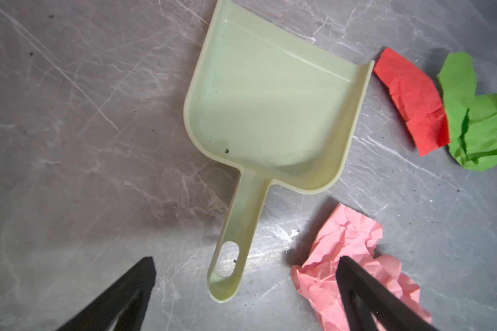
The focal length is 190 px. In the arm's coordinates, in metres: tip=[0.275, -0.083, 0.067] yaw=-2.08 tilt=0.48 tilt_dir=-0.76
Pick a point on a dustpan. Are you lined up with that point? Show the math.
Dustpan: at (276, 95)
Going straight down, the gripper lands at: (239, 245)
Offset right in the picture ≈ 0.034 m
Offset up in the picture ≈ 0.101 m
Picture right, in the arm's axes = (cos(yaw), sin(yaw)) = (cos(-2.08), sin(-2.08)) = (-0.487, -0.873)
Picture up, in the arm's axes = (-sin(yaw), cos(yaw)) = (0.873, -0.487)
Move = offset right * picture right + offset up * picture up = 0.034 * (-0.487, -0.873) + 0.101 * (0.873, -0.487) = (0.072, -0.079) m
Target = tip + move = (0.275, -0.083) + (0.072, -0.079) = (0.347, -0.162) m
Distance to move = sqrt(0.072^2 + (-0.079)^2) = 0.107 m
Lined up (within 0.02 m)? 0.107 >= 0.02, so no
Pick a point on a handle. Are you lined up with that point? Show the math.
Handle: at (253, 184)
Going straight down, the gripper lands at: (239, 245)
Offset right in the picture ≈ 0.011 m
Offset up in the picture ≈ 0.036 m
Picture right, in the arm's axes = (cos(yaw), sin(yaw)) = (cos(-2.08), sin(-2.08)) = (-0.487, -0.873)
Picture up, in the arm's axes = (-sin(yaw), cos(yaw)) = (0.873, -0.487)
Move = offset right * picture right + offset up * picture up = 0.011 * (-0.487, -0.873) + 0.036 * (0.873, -0.487) = (0.026, -0.027) m
Target = tip + move = (0.275, -0.083) + (0.026, -0.027) = (0.301, -0.110) m
Distance to move = sqrt(0.026^2 + (-0.027)^2) = 0.037 m
Lined up (within 0.02 m)? 0.037 >= 0.02, so no
